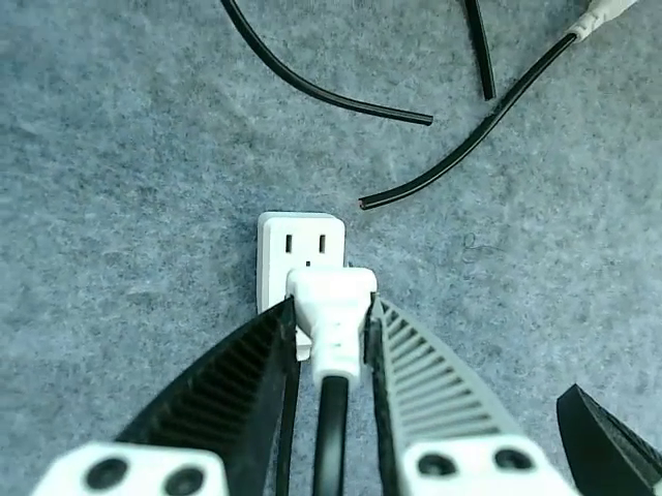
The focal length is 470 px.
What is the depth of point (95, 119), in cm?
15.9
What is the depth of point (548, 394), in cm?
22.7
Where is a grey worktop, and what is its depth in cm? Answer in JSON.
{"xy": [125, 207], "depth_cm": 16.4}
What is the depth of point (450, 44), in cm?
20.0
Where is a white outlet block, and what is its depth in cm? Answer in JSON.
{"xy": [301, 243], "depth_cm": 16.2}
